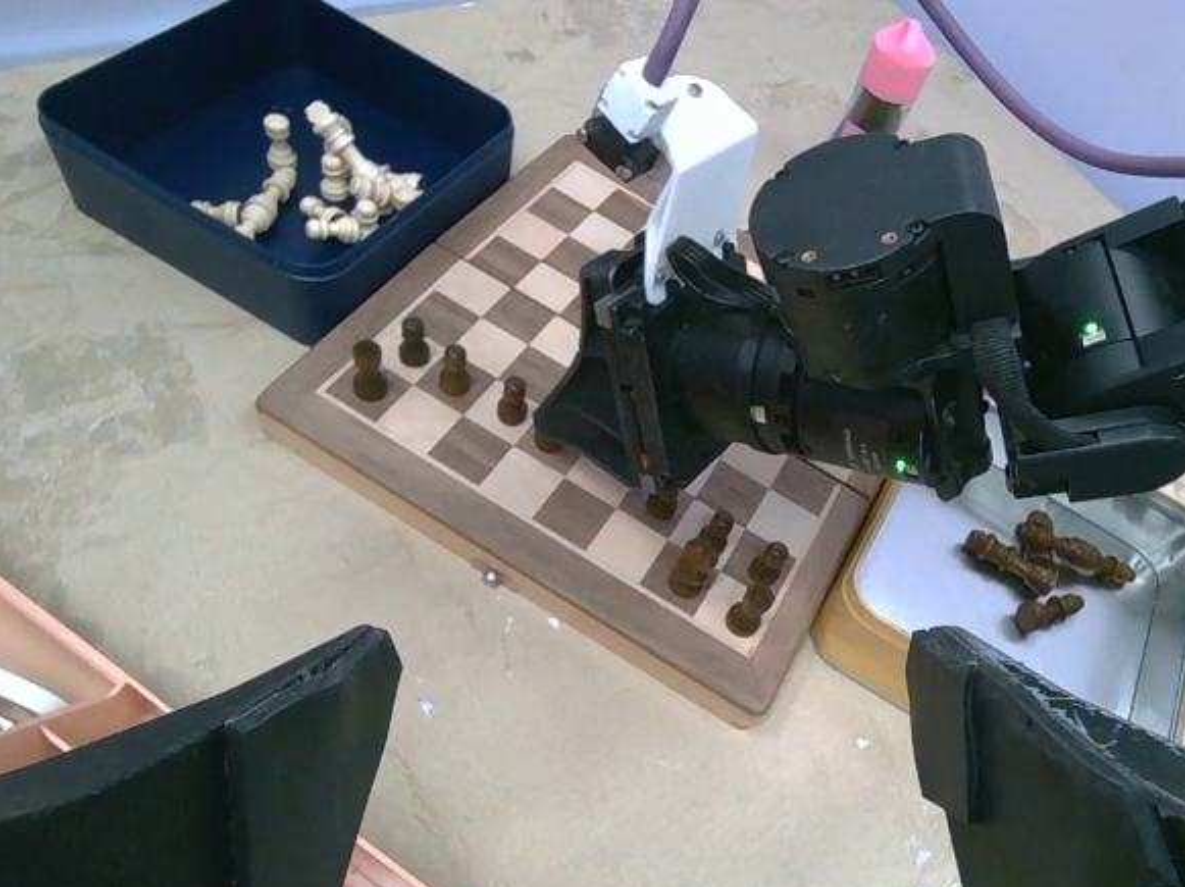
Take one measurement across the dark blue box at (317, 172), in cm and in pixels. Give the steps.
True span: about 19.2 cm
Endpoints: (118, 53), (433, 242)
Apparent span = sqrt((433 - 118)^2 + (242 - 53)^2) = 367 px
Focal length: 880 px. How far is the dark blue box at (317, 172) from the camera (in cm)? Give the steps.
Distance from the camera = focal length * true span / apparent span = 880 * 19.2 / 367 = 46.0 cm
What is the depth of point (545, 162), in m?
0.56
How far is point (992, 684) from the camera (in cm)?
11.6
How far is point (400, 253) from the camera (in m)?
0.48
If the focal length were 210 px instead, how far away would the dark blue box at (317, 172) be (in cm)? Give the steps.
Distance from the camera = focal length * true span / apparent span = 210 * 19.2 / 367 = 11.0 cm
